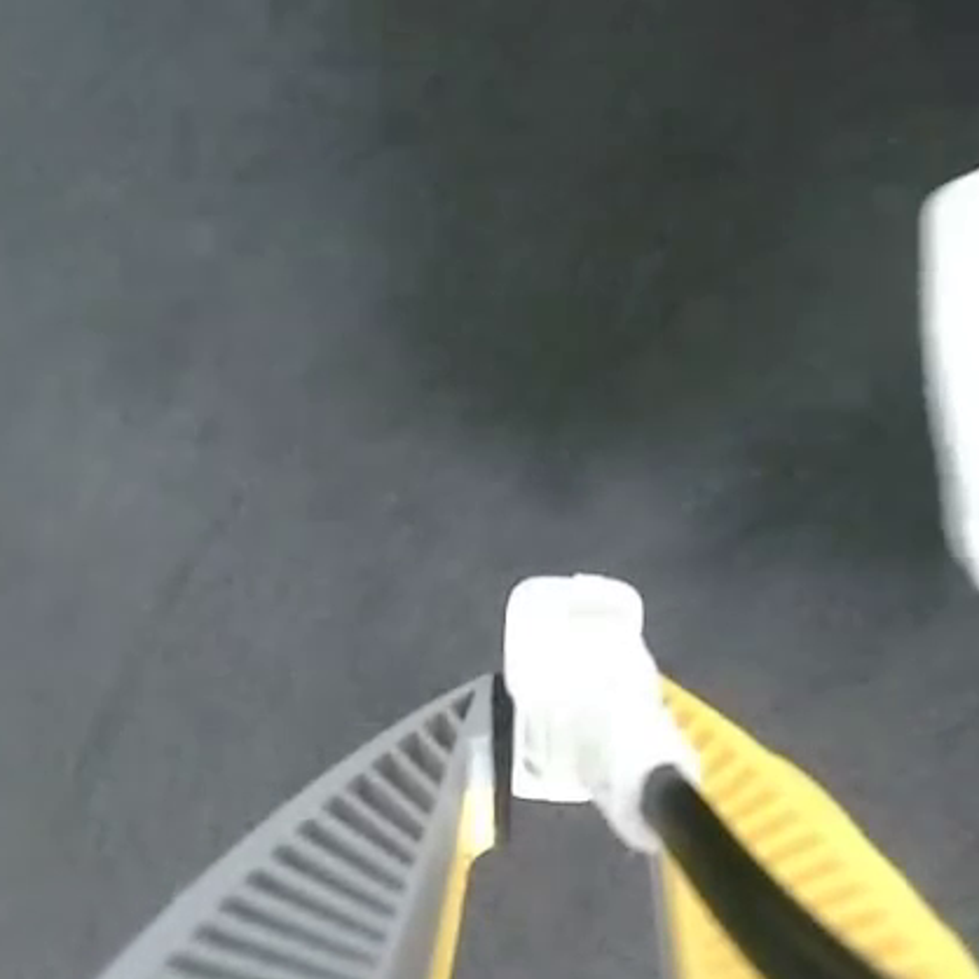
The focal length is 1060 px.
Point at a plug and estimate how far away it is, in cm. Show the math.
Location: (572, 687)
Endpoints: (514, 720), (668, 710)
Size in pixels = sqrt((668 - 514)^2 + (720 - 710)^2) = 154 px
True size ≈ 1.9 cm
Depth = focal length * true size / size in pixels = 1060 * 1.9 / 154 = 13.1 cm
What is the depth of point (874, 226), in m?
0.14
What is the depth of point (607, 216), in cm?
14.3
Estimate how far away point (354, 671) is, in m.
0.17
